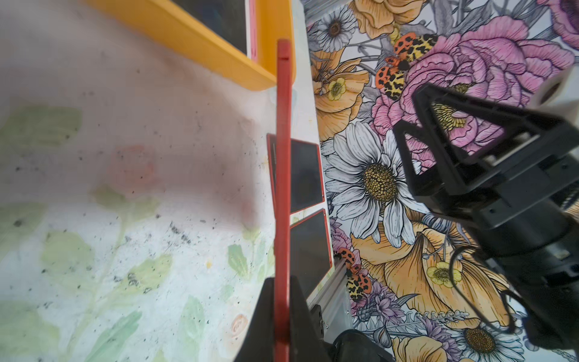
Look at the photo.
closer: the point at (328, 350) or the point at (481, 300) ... The point at (328, 350)
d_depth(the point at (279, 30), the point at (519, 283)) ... 0.180 m
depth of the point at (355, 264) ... 0.624 m
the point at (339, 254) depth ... 0.648 m
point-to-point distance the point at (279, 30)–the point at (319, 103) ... 0.341 m
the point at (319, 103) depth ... 0.659 m
